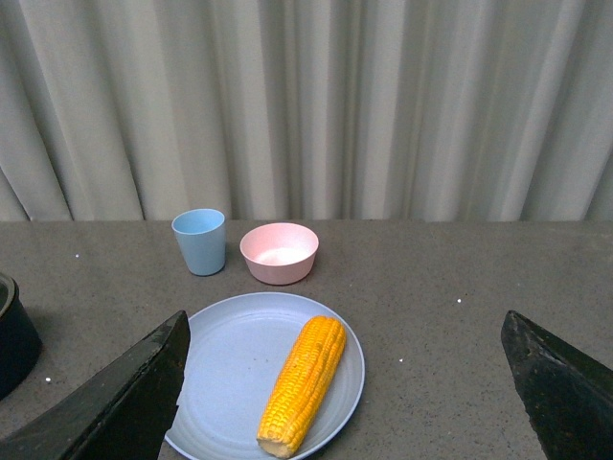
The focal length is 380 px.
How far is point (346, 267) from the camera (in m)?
0.599
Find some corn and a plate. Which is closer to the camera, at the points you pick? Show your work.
Corn: at (309, 368), depth ~ 37.1 cm
Plate: at (243, 335), depth ~ 46.5 cm
Compare the depths: 37.1 < 46.5
Answer: corn
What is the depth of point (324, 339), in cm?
40.5
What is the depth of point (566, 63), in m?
0.589
